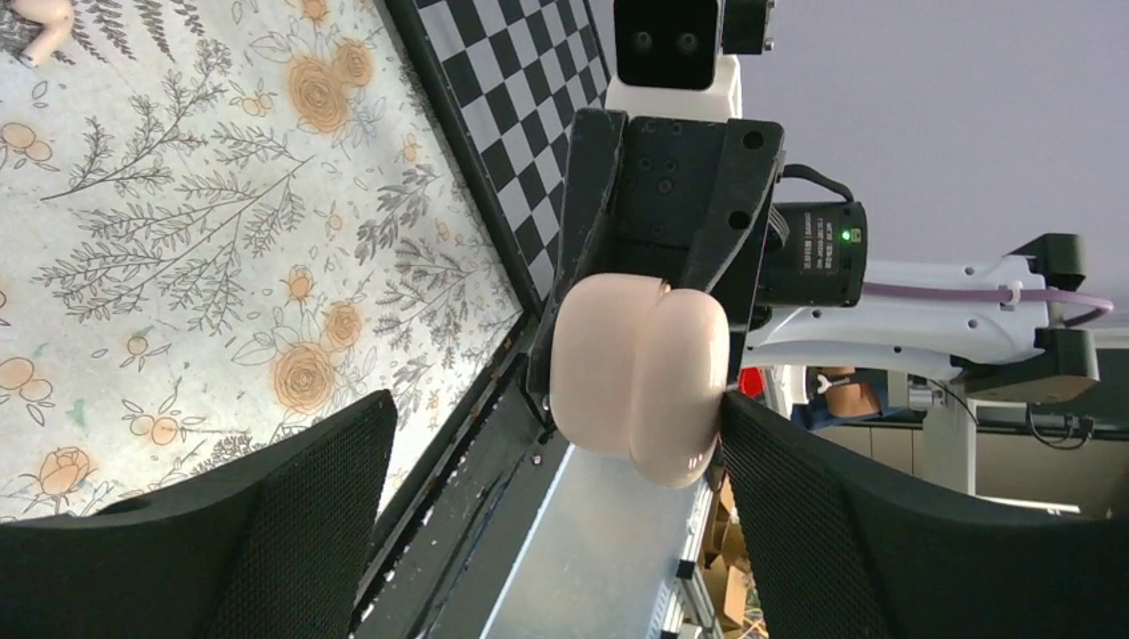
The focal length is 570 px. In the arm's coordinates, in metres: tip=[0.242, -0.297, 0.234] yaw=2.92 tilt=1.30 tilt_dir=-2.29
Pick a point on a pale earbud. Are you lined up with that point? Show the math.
Pale earbud: pixel (40, 49)
Where the gripper would land if lowered straight down: (142, 398)
Gap right in the picture ≈ -0.052 m
Gap up in the picture ≈ 0.141 m
Picture right, in the arm's axes = (cos(yaw), sin(yaw)) = (cos(2.92), sin(2.92)) = (-0.976, 0.220)
Picture up, in the arm's axes = (-sin(yaw), cos(yaw)) = (-0.220, -0.976)
Move = gap right × picture right + gap up × picture up = -0.052 × (-0.976, 0.220) + 0.141 × (-0.220, -0.976) = (0.020, -0.149) m
New position = tip + move = (0.242, -0.297) + (0.020, -0.149) = (0.262, -0.446) m
Distance to move = √(0.020² + (-0.149)²) = 0.150 m
Lined up (within 0.02 m)? 0.150 ≥ 0.02, so no
